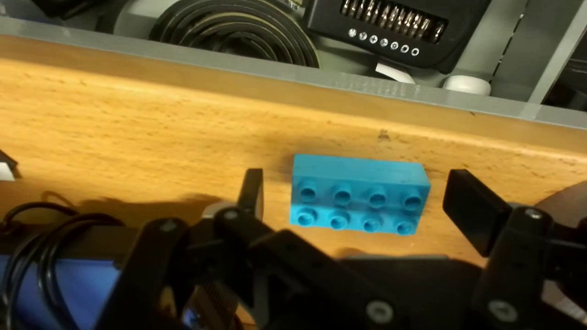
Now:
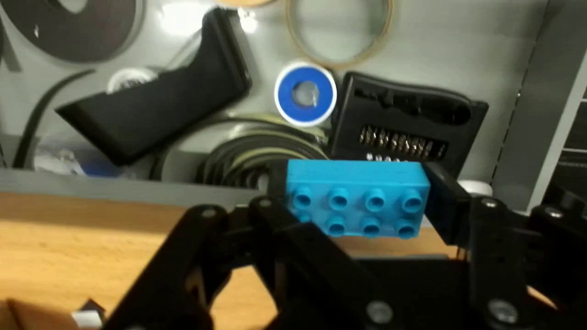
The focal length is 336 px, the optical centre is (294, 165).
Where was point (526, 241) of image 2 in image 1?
on the gripper
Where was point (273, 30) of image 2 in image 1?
out of view
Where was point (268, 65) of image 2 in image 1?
out of view
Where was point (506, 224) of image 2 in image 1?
on the gripper
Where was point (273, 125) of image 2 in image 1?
out of view
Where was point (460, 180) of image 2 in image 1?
[455, 77]
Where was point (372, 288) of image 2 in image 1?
on the gripper
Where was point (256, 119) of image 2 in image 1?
out of view
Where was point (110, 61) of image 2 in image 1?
out of view
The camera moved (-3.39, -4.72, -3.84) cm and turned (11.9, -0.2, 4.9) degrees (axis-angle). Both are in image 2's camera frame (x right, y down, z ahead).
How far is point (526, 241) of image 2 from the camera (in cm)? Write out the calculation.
In image 1: it moves with the camera, so can't triangulate
Estimated depth ~ 11.3 cm
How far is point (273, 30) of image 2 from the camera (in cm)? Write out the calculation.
In image 1: out of view, so can't triangulate
Estimated depth ~ 33.2 cm
